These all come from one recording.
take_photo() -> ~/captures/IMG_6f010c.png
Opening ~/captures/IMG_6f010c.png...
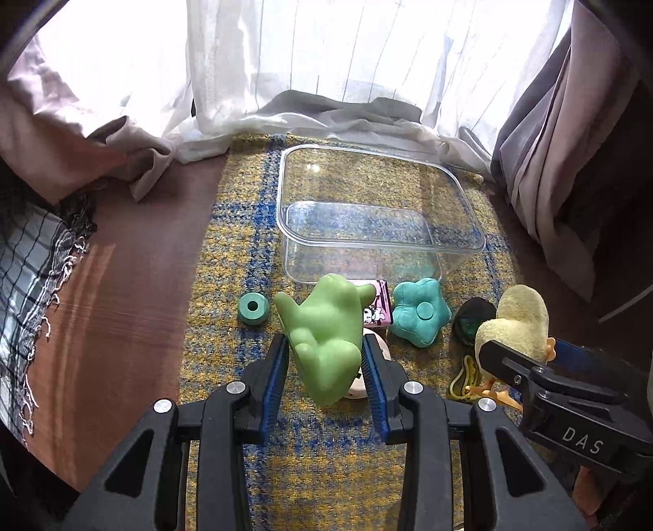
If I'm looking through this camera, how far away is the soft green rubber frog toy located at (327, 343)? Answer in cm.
9.3

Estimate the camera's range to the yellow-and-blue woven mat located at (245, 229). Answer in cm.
29.9

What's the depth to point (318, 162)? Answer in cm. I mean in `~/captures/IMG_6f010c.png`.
38.0

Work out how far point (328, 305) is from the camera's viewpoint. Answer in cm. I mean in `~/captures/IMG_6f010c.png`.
10.2

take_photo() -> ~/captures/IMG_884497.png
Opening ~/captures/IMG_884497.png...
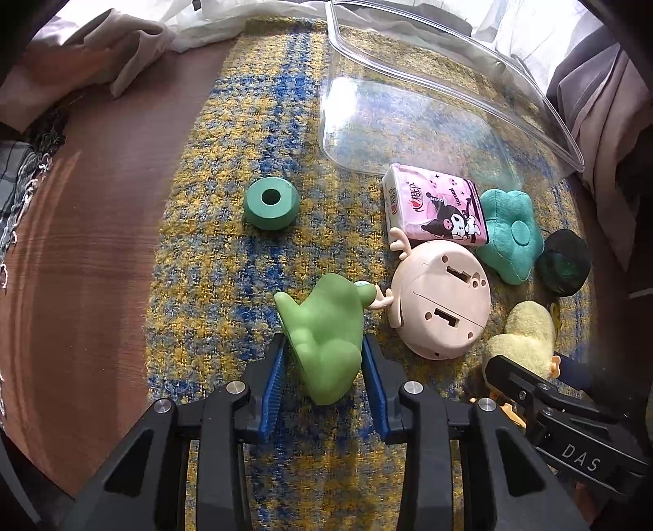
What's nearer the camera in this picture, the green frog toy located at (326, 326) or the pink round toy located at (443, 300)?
green frog toy

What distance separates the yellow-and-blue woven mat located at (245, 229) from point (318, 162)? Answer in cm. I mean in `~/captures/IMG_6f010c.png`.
17.5

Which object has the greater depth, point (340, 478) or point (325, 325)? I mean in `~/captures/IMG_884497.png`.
point (340, 478)

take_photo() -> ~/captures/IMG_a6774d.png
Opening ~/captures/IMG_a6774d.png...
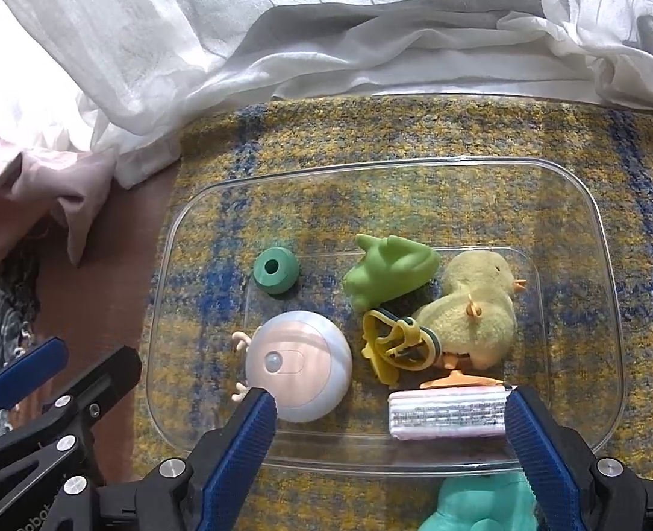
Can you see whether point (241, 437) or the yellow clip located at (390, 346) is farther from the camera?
yellow clip located at (390, 346)

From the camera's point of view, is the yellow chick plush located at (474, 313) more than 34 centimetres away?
No.

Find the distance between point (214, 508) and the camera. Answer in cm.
6.4

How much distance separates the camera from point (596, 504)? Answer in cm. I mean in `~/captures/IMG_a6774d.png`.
4.9

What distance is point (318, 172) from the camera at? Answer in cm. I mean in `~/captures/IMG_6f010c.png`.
36.5

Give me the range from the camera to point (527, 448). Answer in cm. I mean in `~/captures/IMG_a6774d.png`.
7.9

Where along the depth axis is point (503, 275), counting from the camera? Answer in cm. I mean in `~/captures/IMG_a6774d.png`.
20.0

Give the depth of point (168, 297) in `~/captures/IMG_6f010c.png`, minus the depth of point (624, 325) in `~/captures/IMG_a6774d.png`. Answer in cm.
4.2

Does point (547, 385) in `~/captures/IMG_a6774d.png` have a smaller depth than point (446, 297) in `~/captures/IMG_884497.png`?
No.

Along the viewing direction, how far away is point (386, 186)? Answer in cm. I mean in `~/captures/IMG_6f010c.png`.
37.7

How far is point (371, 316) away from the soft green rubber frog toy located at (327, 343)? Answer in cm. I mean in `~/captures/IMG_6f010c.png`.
16.0

